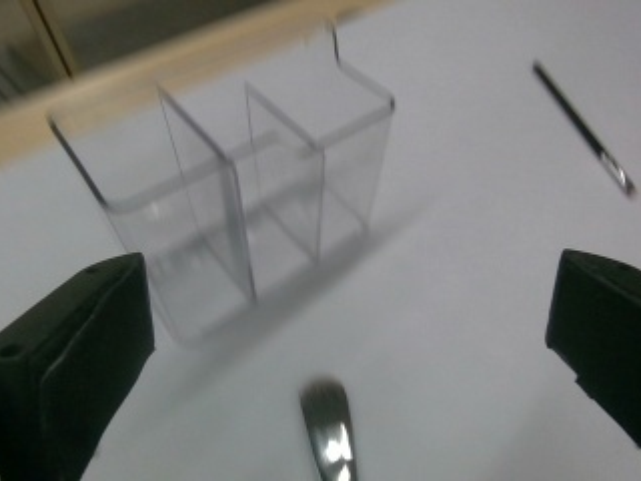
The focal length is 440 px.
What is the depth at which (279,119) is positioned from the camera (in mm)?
189

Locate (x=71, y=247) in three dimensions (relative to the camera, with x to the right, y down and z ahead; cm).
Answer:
(-14.1, 0.4, 24.0)

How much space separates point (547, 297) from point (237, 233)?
6.69 inches

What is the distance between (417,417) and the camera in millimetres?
194

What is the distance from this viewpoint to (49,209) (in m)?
0.26

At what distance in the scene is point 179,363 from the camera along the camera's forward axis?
0.666 feet

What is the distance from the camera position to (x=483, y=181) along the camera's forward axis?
0.29 meters

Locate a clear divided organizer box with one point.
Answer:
(233, 201)

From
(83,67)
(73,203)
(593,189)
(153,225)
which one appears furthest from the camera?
(83,67)

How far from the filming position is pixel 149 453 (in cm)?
17.9

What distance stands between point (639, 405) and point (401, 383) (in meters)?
0.14

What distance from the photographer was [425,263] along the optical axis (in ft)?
0.80

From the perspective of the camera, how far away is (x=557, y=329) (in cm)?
8.9

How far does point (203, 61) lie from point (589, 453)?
15.73 inches

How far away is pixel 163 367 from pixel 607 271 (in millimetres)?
183

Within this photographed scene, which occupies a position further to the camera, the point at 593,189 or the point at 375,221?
the point at 593,189

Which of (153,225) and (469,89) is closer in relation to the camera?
(153,225)

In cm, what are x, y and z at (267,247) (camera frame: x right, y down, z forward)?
(-2.4, 0.3, 19.6)
